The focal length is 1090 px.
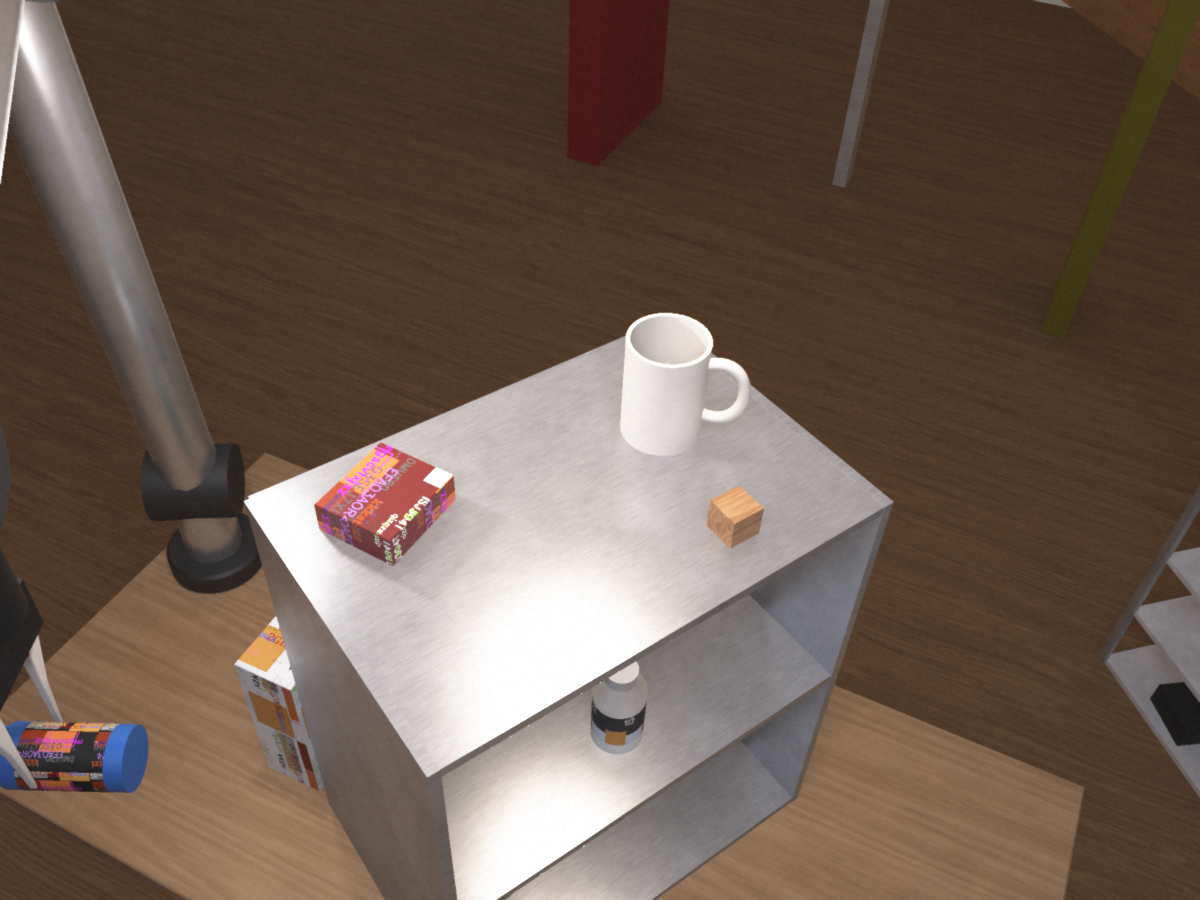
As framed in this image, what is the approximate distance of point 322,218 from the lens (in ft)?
10.792

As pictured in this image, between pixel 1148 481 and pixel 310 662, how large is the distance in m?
2.288

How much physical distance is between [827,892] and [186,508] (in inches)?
33.84

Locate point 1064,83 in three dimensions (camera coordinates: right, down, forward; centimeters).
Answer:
(176.5, -139.2, 413.9)

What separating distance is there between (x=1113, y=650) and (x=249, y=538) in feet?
5.559

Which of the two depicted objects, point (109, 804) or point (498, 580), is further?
point (109, 804)

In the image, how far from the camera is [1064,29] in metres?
4.505

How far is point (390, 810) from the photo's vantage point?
87.8cm

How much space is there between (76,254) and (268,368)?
5.874 feet

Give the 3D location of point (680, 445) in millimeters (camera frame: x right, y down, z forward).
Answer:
(68, -4, 924)

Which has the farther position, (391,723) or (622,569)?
(622,569)

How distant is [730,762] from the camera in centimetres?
125.6

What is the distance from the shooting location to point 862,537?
0.934m

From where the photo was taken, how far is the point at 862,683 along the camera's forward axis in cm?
215.6

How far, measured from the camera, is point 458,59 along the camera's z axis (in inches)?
161.56

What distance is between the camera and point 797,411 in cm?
273.3

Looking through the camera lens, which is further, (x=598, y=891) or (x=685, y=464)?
(x=598, y=891)
